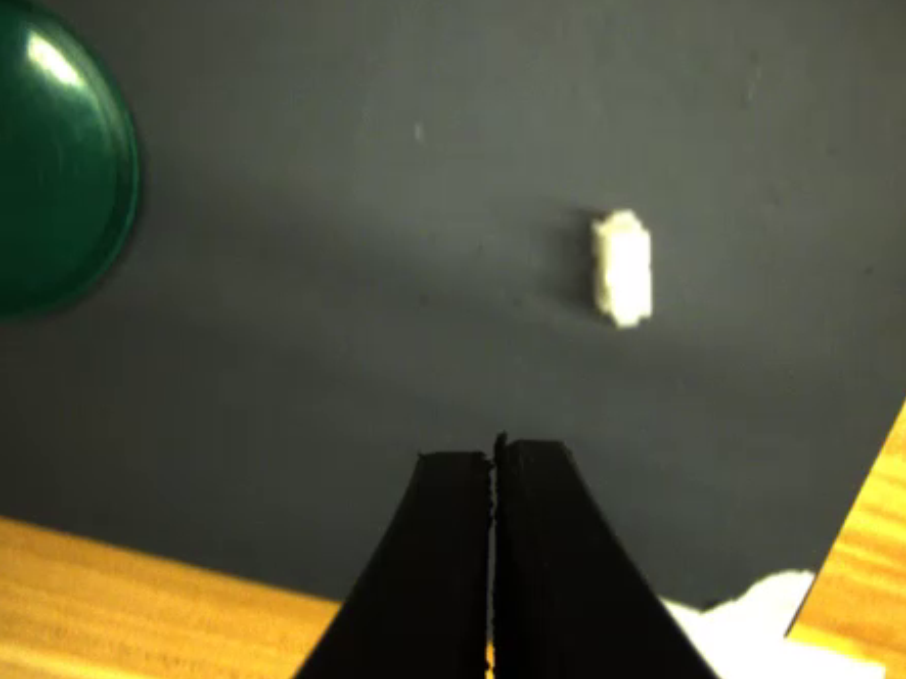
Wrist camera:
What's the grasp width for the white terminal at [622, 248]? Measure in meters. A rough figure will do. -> 0.01 meters
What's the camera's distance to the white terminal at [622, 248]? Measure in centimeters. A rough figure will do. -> 27 centimeters
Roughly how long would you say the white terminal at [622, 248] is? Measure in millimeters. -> 26 millimeters
